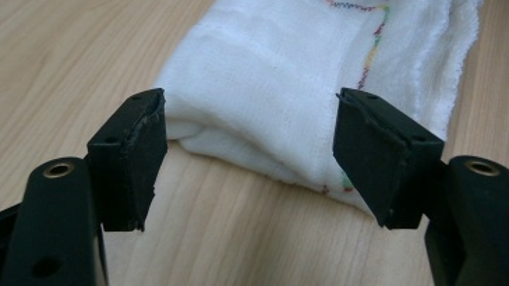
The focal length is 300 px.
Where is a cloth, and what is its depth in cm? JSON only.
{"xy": [308, 31], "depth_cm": 16.1}
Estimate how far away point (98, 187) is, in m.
0.075
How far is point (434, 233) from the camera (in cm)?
7.0
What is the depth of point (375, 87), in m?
0.138
